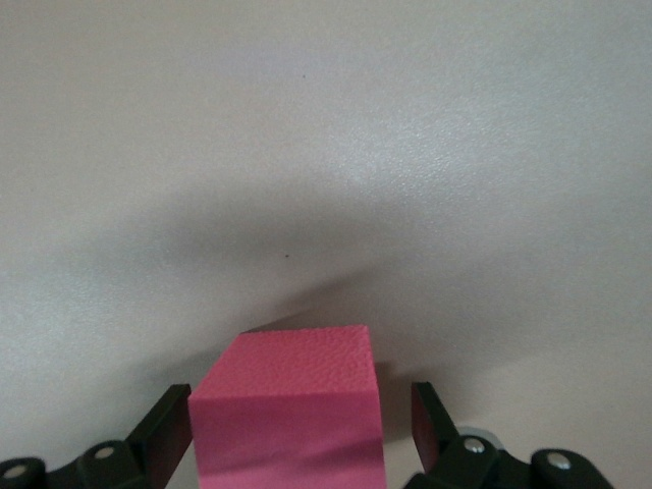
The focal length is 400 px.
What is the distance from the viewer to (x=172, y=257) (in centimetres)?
17.6

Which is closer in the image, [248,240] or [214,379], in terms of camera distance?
[214,379]

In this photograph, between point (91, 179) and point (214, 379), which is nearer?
point (214, 379)

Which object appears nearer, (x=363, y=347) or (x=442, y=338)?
(x=363, y=347)

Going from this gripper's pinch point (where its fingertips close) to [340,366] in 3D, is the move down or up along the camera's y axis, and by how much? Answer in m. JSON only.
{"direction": "up", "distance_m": 0.018}

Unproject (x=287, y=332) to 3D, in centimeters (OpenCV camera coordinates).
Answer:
(-1.8, 3.8, 17.4)

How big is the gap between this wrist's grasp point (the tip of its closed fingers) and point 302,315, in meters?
0.03

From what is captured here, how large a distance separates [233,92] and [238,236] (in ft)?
0.20

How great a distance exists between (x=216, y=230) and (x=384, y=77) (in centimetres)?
9.7

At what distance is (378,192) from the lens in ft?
0.56

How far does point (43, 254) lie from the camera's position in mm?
178

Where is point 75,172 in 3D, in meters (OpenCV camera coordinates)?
(-0.112, -0.033, 0.173)

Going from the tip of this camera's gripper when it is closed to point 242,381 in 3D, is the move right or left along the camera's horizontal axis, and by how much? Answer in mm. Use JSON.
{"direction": "left", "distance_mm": 18}

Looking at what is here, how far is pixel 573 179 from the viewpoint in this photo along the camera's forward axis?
0.17 m

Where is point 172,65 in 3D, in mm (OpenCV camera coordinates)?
(-66, -77, 167)

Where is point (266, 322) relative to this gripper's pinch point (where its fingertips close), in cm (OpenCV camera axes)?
(-1.7, -2.5, 1.4)

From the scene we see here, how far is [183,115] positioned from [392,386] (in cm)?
15.1

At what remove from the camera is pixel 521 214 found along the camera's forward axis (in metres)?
0.17

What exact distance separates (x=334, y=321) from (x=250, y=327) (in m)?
0.04

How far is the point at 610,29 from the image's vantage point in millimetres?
158

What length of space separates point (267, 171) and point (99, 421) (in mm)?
143

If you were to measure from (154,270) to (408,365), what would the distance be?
12.2 centimetres

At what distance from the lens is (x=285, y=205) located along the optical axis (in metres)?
0.17

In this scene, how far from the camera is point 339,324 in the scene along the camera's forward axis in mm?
176

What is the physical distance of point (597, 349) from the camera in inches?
6.79
